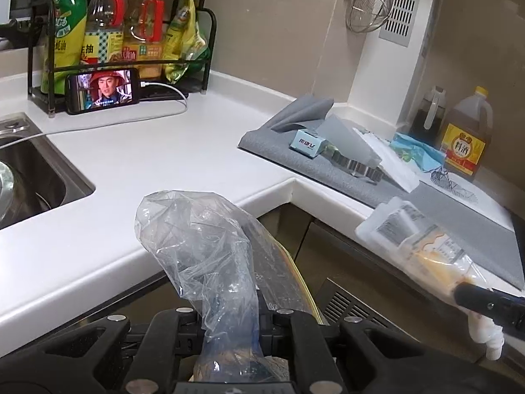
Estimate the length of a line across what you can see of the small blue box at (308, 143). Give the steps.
Real span ≈ 4.4 cm
Endpoints: (294, 136), (321, 149)
Apparent span = √((321 - 294)² + (149 - 136)²) = 30 px
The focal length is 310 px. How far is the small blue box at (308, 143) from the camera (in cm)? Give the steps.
Depth = focal length · real span / apparent span = 310 · 4.4 / 30 = 45.5 cm
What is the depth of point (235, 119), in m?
0.61
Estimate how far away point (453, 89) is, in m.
0.67
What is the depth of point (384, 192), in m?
0.43
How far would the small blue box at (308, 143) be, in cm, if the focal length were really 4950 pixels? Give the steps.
Depth = focal length · real span / apparent span = 4950 · 4.4 / 30 = 726.0 cm
